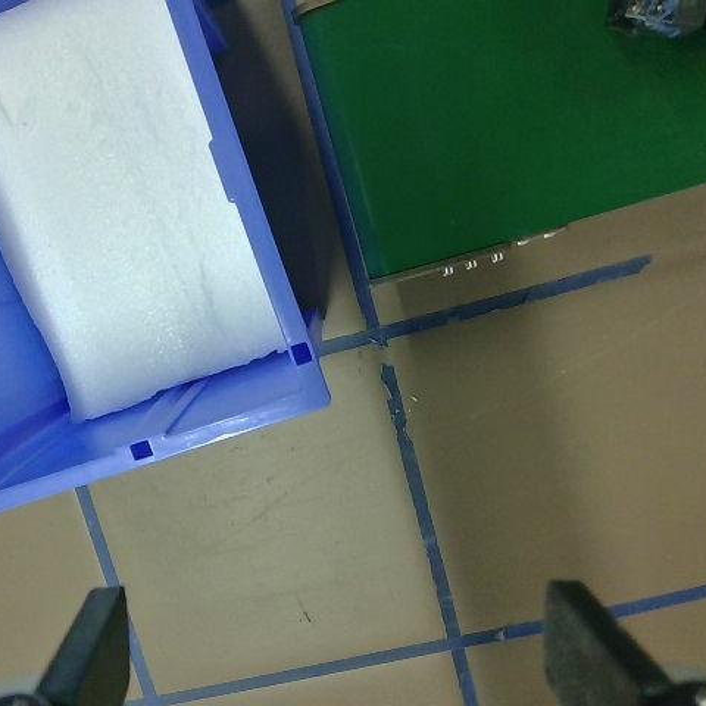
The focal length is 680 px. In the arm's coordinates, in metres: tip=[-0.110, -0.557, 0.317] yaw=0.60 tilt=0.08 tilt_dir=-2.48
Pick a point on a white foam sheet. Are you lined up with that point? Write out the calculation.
White foam sheet: at (69, 99)
Where the gripper would land: (337, 383)
Gap right in the picture ≈ -0.165 m
Gap up in the picture ≈ 0.188 m
Picture right, in the arm's axes = (cos(yaw), sin(yaw)) = (cos(0.60), sin(0.60)) = (0.825, 0.565)
Picture up, in the arm's axes = (-sin(yaw), cos(yaw)) = (-0.565, 0.825)
Move = gap right × picture right + gap up × picture up = -0.165 × (0.825, 0.565) + 0.188 × (-0.565, 0.825) = (-0.242, 0.062) m
Target = tip + move = (-0.110, -0.557) + (-0.242, 0.062) = (-0.352, -0.495) m
Distance to move = √((-0.242)² + 0.062²) = 0.250 m
Lined up (within 0.02 m)? 0.250 ≥ 0.02, so no
